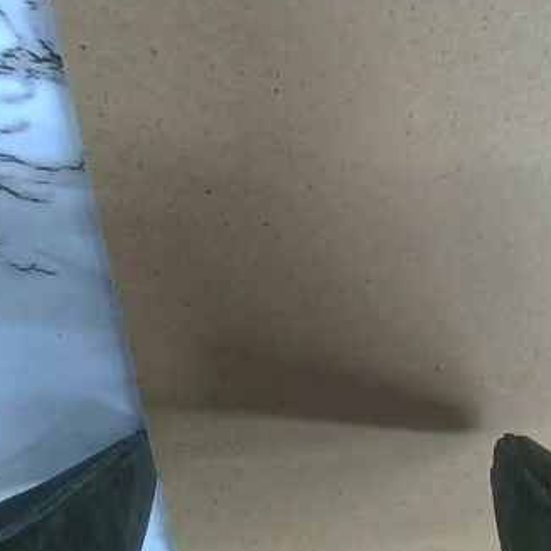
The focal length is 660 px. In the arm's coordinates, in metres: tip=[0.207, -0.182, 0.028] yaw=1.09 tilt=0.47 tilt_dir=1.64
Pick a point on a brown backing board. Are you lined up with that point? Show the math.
Brown backing board: at (432, 208)
Spot straight below the gripper: (316, 430)
Gap right in the image ≈ 0.026 m
Gap up in the image ≈ 0.052 m
Image right, in the arm's axes = (cos(yaw), sin(yaw)) = (cos(1.09), sin(1.09)) = (0.462, 0.887)
Image up, in the arm's axes = (-sin(yaw), cos(yaw)) = (-0.887, 0.462)
Move = gap right * image right + gap up * image up = 0.026 * (0.462, 0.887) + 0.052 * (-0.887, 0.462) = (-0.034, 0.047) m
Goal = tip + move = (0.207, -0.182) + (-0.034, 0.047) = (0.173, -0.135) m
Distance to move = sqrt((-0.034)^2 + 0.047^2) = 0.058 m
Lined up (within 0.02 m)? 0.058 >= 0.02, so no
